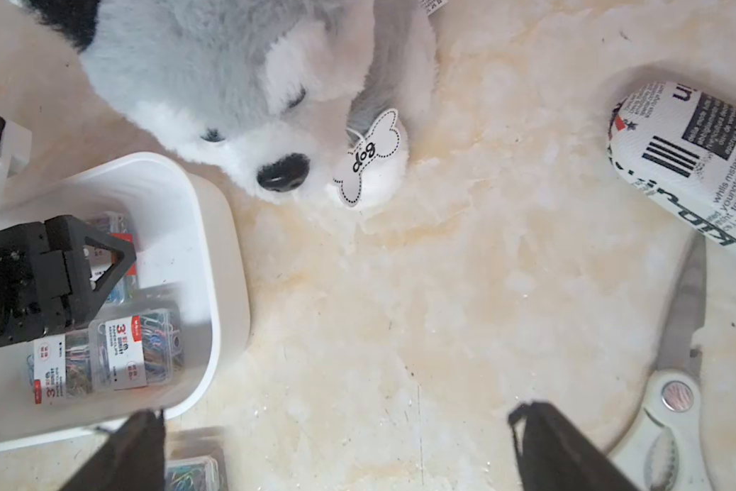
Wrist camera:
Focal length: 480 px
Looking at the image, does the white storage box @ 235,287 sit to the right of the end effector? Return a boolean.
False
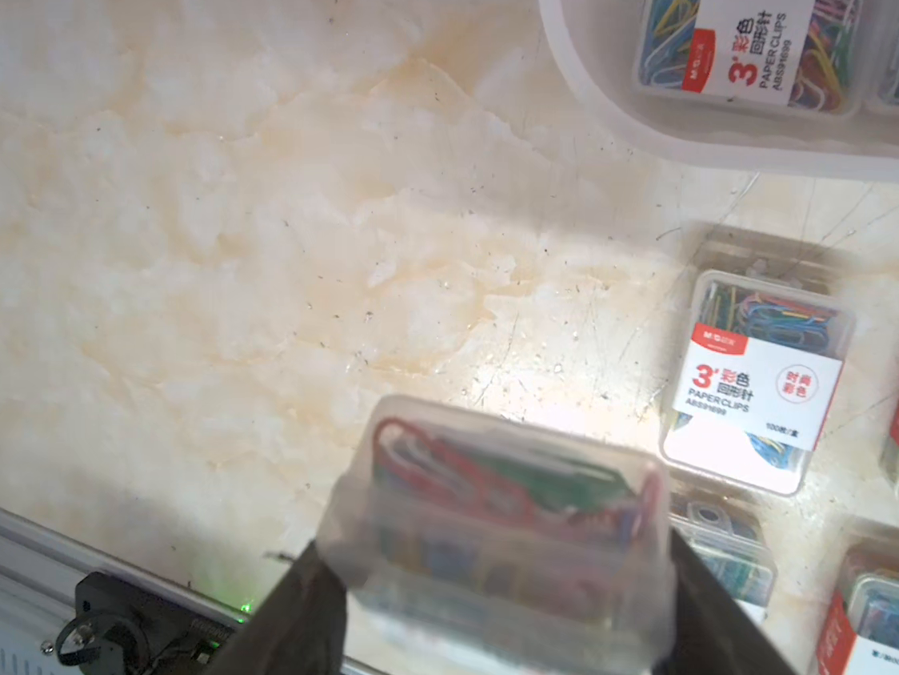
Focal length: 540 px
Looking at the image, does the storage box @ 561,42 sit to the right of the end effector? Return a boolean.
True
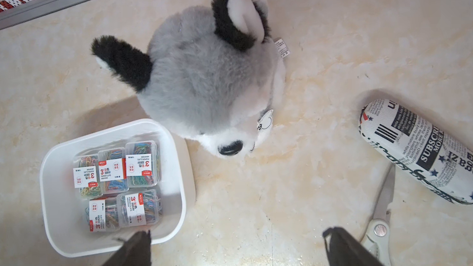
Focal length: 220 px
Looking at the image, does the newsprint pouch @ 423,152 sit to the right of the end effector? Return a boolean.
True
